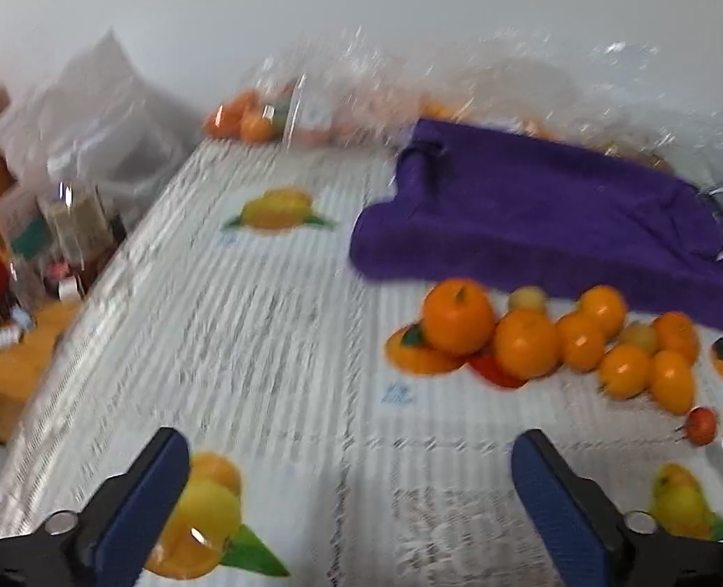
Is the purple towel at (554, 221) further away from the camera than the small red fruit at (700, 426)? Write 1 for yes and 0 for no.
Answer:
1
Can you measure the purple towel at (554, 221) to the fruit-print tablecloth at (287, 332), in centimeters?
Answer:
24.5 centimetres
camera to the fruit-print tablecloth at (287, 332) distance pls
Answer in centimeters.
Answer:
24.2 centimetres
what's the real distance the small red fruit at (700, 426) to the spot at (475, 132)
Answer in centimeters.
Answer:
33.6 centimetres
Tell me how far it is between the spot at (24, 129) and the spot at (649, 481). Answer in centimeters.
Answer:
62.2 centimetres
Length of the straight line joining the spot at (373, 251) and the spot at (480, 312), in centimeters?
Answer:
8.2 centimetres
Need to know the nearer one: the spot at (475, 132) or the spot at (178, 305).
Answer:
The spot at (178, 305)
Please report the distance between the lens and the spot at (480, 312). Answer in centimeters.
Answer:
22.1 centimetres
